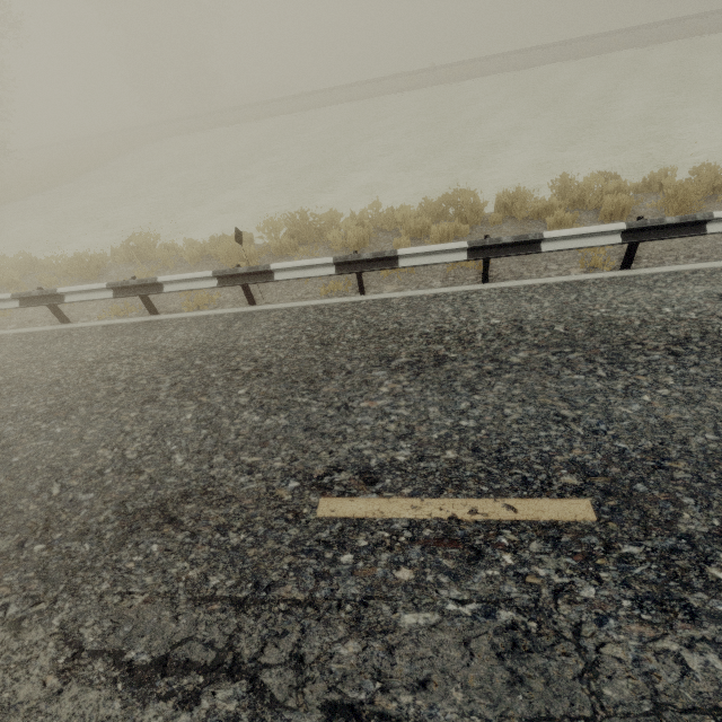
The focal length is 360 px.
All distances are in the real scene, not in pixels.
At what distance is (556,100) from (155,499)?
24.9m

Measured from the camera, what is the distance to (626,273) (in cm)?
523

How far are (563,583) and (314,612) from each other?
177cm

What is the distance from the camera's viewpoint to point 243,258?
8.00 meters

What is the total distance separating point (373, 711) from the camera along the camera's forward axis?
86.2 inches

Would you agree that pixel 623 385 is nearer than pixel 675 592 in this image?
No

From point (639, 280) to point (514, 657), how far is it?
16.5ft

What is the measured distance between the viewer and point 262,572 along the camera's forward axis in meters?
2.88

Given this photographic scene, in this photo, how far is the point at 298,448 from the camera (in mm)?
3734

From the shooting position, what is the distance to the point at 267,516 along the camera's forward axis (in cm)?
323

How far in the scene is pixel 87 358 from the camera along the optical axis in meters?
5.85

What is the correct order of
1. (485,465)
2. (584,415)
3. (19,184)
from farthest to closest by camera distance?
(19,184) > (584,415) > (485,465)

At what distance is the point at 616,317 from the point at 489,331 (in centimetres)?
153

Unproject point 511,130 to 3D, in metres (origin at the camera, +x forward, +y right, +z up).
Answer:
(15.58, 6.50, 9.96)

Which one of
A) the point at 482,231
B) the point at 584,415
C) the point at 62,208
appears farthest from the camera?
the point at 62,208

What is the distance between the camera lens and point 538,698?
2111mm

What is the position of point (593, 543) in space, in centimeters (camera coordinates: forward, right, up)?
(264, 171, -133)

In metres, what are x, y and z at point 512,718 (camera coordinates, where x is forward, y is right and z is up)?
(2.07, 0.87, -2.05)

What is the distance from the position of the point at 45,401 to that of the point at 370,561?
517cm

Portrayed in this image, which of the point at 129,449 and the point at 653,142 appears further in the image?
the point at 653,142

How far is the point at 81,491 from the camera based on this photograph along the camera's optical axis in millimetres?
3781
